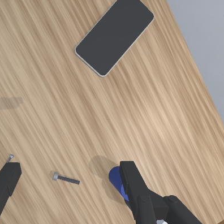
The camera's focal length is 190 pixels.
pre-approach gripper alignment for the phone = right by 0.068 metres, up by 0.087 metres
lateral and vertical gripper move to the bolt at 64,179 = left by 0.027 metres, down by 0.151 metres
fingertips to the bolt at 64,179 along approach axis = 0.162 metres
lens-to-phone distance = 0.350 metres
